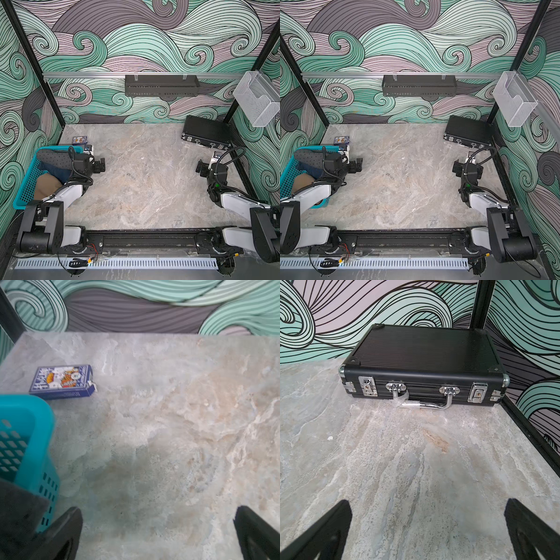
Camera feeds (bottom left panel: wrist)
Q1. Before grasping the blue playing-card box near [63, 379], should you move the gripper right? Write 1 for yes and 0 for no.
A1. 0

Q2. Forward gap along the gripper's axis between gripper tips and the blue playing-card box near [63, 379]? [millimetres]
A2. 204 mm

